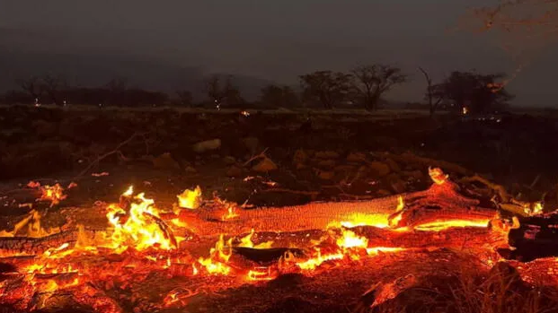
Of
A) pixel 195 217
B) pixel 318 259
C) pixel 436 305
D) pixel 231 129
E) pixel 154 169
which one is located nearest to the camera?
pixel 436 305

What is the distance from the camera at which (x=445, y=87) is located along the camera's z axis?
148ft

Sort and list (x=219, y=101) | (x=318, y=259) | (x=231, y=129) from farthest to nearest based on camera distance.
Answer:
(x=219, y=101), (x=231, y=129), (x=318, y=259)

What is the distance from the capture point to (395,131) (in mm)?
18022

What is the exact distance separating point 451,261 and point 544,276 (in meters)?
0.77

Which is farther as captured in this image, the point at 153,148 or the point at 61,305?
the point at 153,148

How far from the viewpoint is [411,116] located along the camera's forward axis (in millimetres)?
27215

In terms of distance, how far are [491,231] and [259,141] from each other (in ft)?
33.4

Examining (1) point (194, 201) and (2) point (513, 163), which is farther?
(2) point (513, 163)

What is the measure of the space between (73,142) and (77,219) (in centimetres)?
909

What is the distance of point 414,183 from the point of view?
366 inches

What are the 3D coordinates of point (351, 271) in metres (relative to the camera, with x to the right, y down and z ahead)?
(0.65, 1.04, 4.69)

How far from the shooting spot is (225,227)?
5845 mm

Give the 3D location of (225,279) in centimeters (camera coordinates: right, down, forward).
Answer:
(-47, 106, 451)

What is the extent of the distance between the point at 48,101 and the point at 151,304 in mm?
63484

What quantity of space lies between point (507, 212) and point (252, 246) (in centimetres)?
305

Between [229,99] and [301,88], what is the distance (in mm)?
8467

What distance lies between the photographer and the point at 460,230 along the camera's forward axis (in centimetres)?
525

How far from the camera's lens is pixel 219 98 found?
56.6 metres

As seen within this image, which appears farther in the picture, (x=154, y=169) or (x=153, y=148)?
(x=153, y=148)

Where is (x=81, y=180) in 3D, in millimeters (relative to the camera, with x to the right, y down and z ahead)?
(-3553, 436, 9371)

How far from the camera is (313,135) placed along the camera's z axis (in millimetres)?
15971

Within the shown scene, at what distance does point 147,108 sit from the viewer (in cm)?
3034
